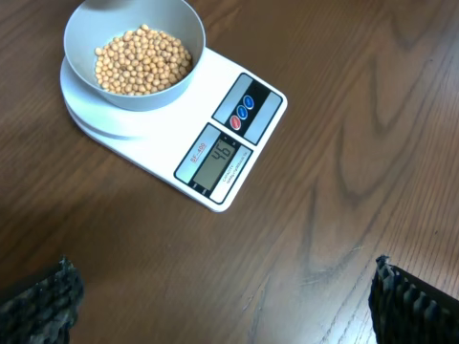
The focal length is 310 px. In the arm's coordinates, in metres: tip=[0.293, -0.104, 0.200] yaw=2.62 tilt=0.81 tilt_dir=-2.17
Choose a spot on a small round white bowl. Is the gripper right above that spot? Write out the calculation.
Small round white bowl: at (181, 23)
Spot straight below the gripper: (208, 285)
Error right in the image: about -0.037 m
Error up in the image: about 0.243 m
Image right, in the arm's axes = (cos(yaw), sin(yaw)) = (cos(2.62), sin(2.62)) = (-0.867, 0.498)
Image up, in the arm's axes = (-sin(yaw), cos(yaw)) = (-0.498, -0.867)
Move = error right * image right + error up * image up = -0.037 * (-0.867, 0.498) + 0.243 * (-0.498, -0.867) = (-0.089, -0.229) m
New position = tip + move = (0.293, -0.104) + (-0.089, -0.229) = (0.204, -0.333) m
Length of the move = sqrt((-0.089)^2 + (-0.229)^2) = 0.246 m
Lined up (within 0.02 m)? 0.246 >= 0.02, so no
